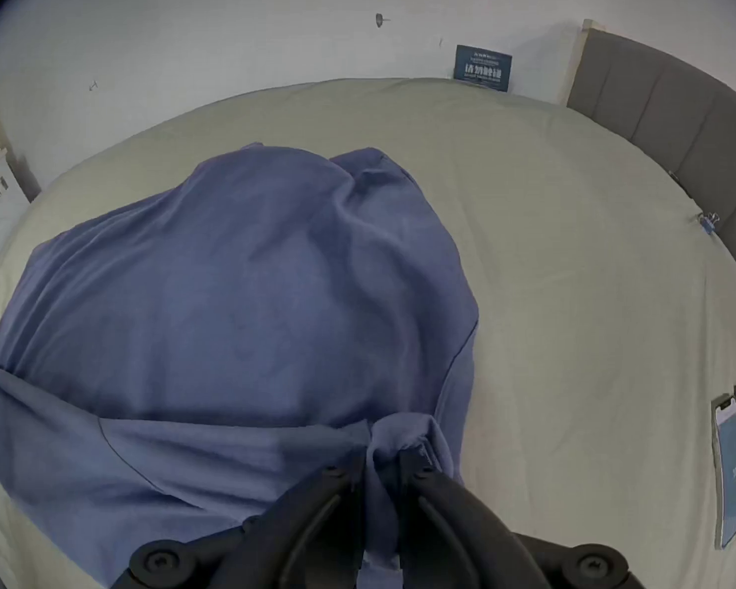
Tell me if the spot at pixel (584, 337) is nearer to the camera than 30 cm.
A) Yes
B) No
A) Yes
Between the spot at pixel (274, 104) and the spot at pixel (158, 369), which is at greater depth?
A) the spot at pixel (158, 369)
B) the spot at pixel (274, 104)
B) the spot at pixel (274, 104)
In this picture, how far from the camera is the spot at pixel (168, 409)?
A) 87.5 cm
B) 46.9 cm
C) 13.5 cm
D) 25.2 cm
C) 13.5 cm
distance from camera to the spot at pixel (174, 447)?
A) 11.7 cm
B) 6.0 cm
A) 11.7 cm
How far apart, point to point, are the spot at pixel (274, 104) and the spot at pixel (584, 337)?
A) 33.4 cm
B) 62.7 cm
B) 62.7 cm
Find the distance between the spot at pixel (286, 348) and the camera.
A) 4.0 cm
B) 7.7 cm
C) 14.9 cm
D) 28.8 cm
C) 14.9 cm
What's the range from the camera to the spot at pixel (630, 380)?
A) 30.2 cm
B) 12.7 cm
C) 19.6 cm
B) 12.7 cm
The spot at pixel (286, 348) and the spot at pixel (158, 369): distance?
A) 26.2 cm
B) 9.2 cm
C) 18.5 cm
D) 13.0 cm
B) 9.2 cm
